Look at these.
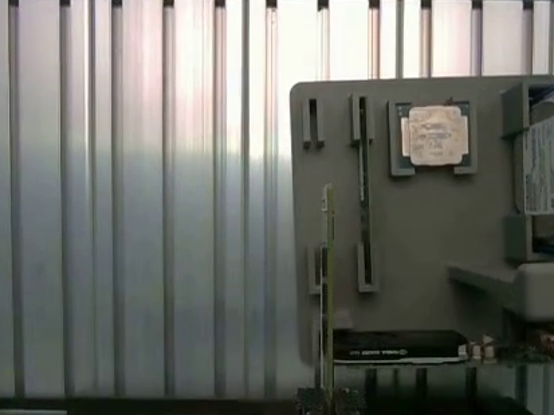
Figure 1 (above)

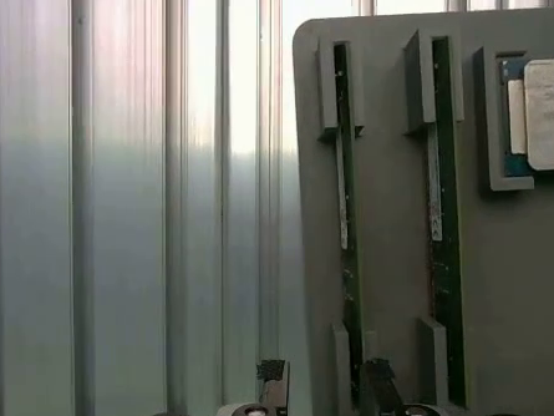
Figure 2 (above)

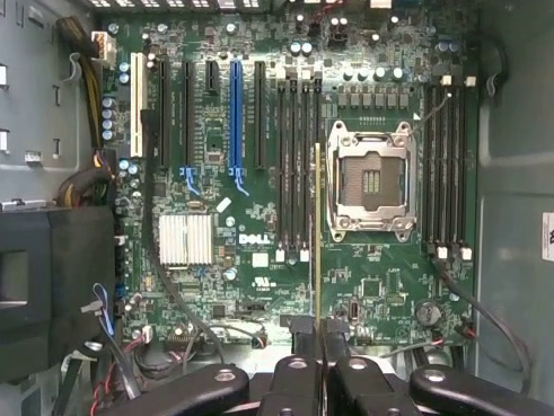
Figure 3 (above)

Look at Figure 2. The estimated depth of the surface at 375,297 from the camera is 19.6 cm.
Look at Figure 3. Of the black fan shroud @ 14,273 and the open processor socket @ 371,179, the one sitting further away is the open processor socket.
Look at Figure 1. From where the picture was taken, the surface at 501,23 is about 41.0 cm away.
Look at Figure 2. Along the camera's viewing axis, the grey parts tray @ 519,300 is 19.5 cm out.
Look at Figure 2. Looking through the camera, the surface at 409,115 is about 19.7 cm away.
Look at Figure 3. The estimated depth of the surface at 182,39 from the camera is 38.0 cm.
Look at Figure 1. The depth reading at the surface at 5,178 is 42.2 cm.
